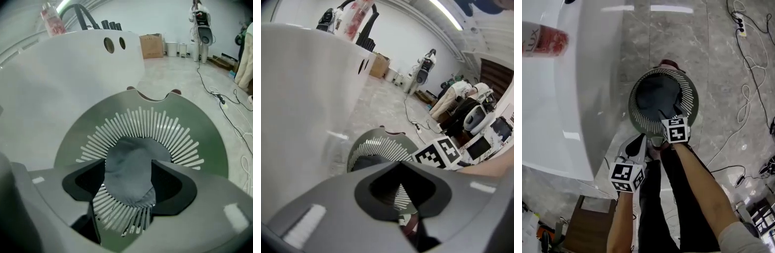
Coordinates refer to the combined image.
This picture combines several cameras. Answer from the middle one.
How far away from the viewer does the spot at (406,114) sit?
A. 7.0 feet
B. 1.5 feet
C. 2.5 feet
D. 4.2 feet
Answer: D. 4.2 feet
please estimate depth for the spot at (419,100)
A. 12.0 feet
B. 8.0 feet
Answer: B. 8.0 feet
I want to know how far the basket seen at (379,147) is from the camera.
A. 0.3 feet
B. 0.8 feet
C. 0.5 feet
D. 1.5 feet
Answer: D. 1.5 feet
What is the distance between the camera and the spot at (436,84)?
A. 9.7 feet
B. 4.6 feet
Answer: A. 9.7 feet
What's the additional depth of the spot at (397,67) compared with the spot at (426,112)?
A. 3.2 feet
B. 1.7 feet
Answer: B. 1.7 feet
